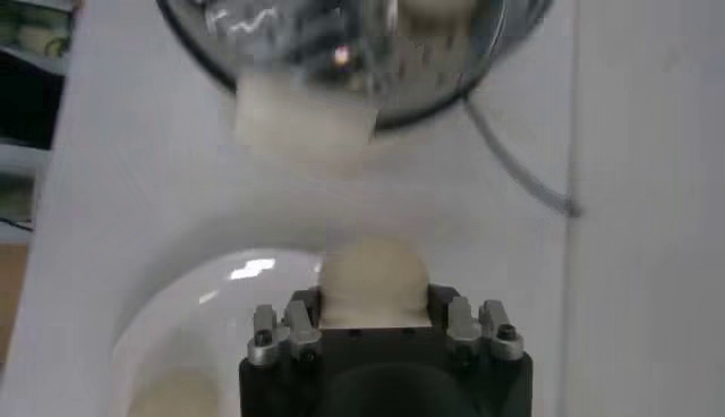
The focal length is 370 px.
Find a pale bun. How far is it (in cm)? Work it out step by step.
Pixel: (374, 278)
Endpoints: (320, 282), (427, 282)
Apparent size = 427 - 320 = 107 px
True size ≈ 6.6 cm
Distance from the camera = focal length * true size / apparent size = 370 * 6.6 / 107 = 22.8 cm
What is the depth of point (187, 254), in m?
0.389
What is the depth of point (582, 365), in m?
0.452
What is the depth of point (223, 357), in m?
0.378
